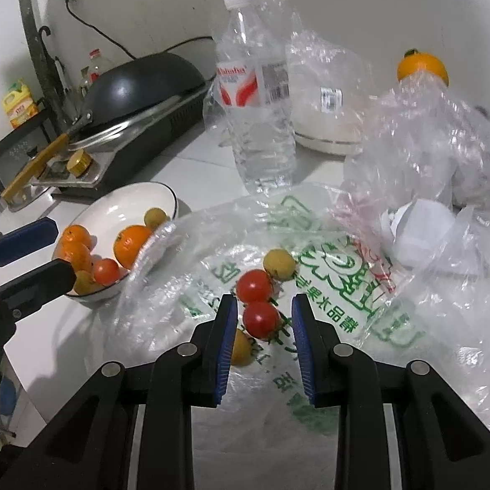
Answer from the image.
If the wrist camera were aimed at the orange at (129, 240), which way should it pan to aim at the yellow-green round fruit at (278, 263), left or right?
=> right
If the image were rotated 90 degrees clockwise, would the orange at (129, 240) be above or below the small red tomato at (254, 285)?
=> above
